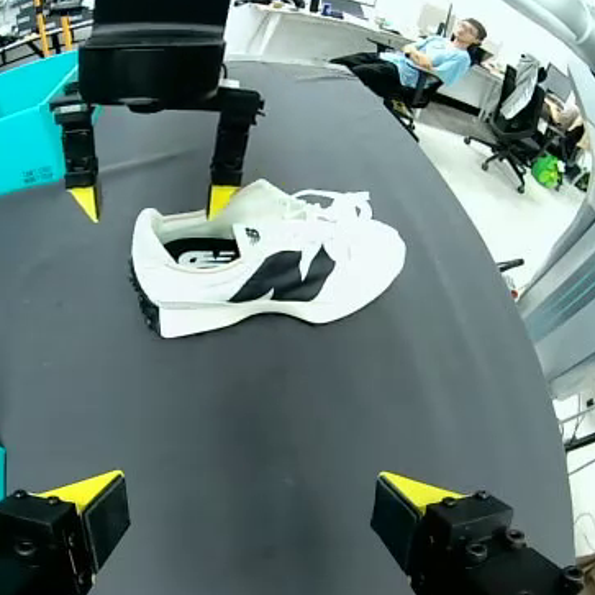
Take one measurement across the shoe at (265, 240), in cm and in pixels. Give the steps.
Real span ≈ 12.5 cm
Edge pixels: (260, 182), (273, 313)
Apparent span = √((273 − 260)² + (313 − 182)²) = 132 px
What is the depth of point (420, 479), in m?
0.289
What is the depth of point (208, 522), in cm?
26.2
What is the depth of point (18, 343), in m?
0.313
